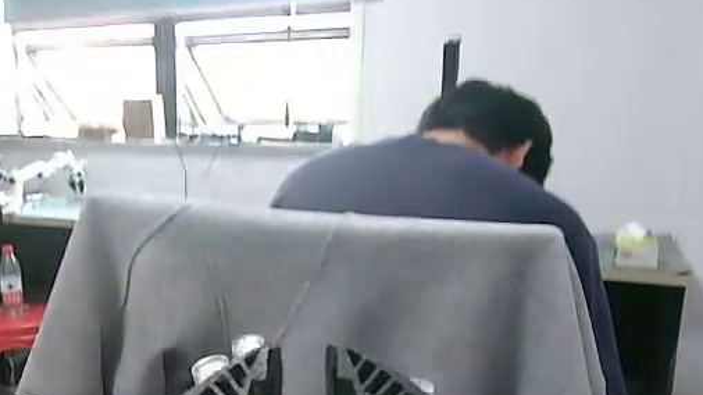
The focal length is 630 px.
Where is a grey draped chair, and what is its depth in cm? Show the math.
Pixel: (328, 287)
Edges: (58, 282), (602, 373)
Span in pixels = sqrt((602 - 58)^2 + (373 - 282)^2) = 552 px
Actual span: about 49.4 cm
Distance from the camera = focal length * actual span / span in pixels = 630 * 49.4 / 552 = 56.4 cm
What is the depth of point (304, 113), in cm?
231.4
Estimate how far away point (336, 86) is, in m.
2.235
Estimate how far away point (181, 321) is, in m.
0.585
